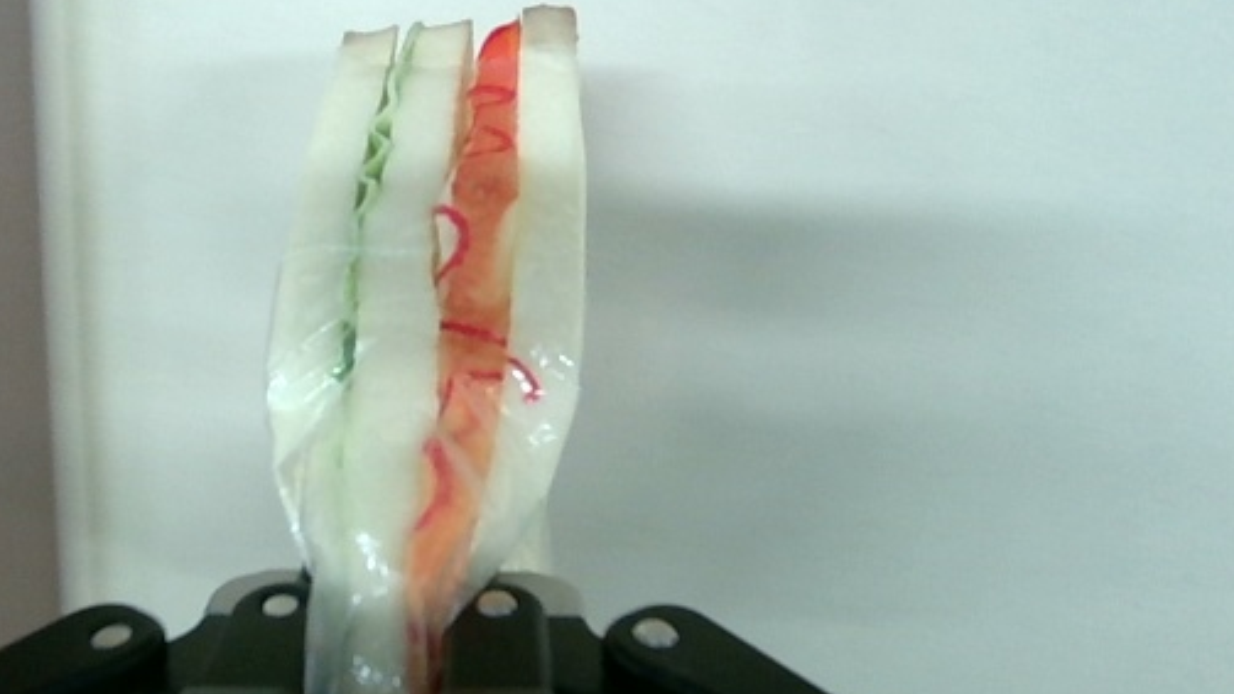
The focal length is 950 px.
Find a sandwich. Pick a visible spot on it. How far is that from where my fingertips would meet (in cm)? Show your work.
Where the fingertips would meet: at (416, 530), depth ≈ 16.3 cm
Sandwich: at (425, 386), depth ≈ 12.5 cm
Ahead = object depth - fingertip depth = 12.5 - 16.3 = -3.8 cm
Right of the fingertips ≈ 0.4 cm
Down from the fingertips ≈ -3.1 cm
Distance = sqrt(ahead^2 + right^2 + down^2) = sqrt((-3.8)^2 + 0.4^2 + (-3.1)^2) = 4.9 cm
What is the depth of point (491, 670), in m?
0.102
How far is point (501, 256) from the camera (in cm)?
13.5
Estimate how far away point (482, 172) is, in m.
0.143
